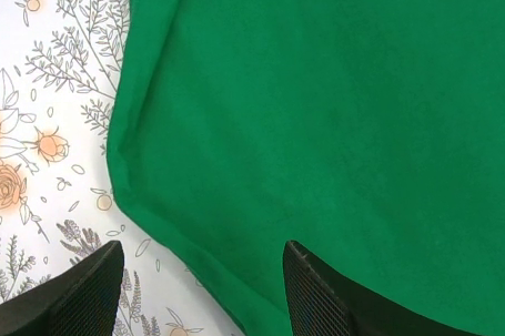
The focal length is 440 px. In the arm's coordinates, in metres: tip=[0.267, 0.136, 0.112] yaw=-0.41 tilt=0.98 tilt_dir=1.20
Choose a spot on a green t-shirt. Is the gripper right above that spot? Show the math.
Green t-shirt: pixel (342, 90)
Spot straight below the gripper: (215, 247)
Error right in the image ≈ 0.073 m
Error up in the image ≈ 0.088 m
Image right, in the arm's axes = (cos(yaw), sin(yaw)) = (cos(-0.41), sin(-0.41)) = (0.917, -0.399)
Image up, in the arm's axes = (-sin(yaw), cos(yaw)) = (0.399, 0.917)
Move = error right × image right + error up × image up = 0.073 × (0.917, -0.399) + 0.088 × (0.399, 0.917) = (0.102, 0.052) m
Goal = tip + move = (0.267, 0.136) + (0.102, 0.052) = (0.369, 0.188) m
Length of the move = √(0.102² + 0.052²) = 0.114 m
Lined up (within 0.02 m)? 0.114 ≥ 0.02, so no
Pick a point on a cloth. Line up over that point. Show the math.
Cloth: pixel (3, 179)
Spot straight below the gripper: (215, 247)
Error right in the image ≈ -0.128 m
Error up in the image ≈ 0.040 m
Image right, in the arm's axes = (cos(yaw), sin(yaw)) = (cos(-0.41), sin(-0.41)) = (0.917, -0.399)
Image up, in the arm's axes = (-sin(yaw), cos(yaw)) = (0.399, 0.917)
Move = error right × image right + error up × image up = -0.128 × (0.917, -0.399) + 0.040 × (0.399, 0.917) = (-0.101, 0.088) m
Goal = tip + move = (0.267, 0.136) + (-0.101, 0.088) = (0.166, 0.224) m
Length of the move = √((-0.101)² + 0.088²) = 0.134 m
Lined up before the move (within 0.02 m)? 0.134 ≥ 0.02, so no
